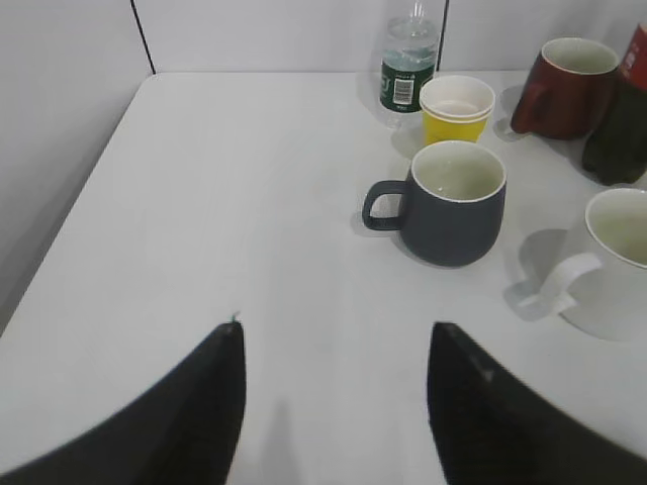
1. So which is further, the gray cup at x=454, y=202 or pixel x=171, y=212?
pixel x=171, y=212
2. Give the depth of pixel x=223, y=382 relative to the camera.
about 9.9 cm
3. Say how far the gray cup at x=454, y=202 is from pixel x=223, y=382.
about 30.9 cm
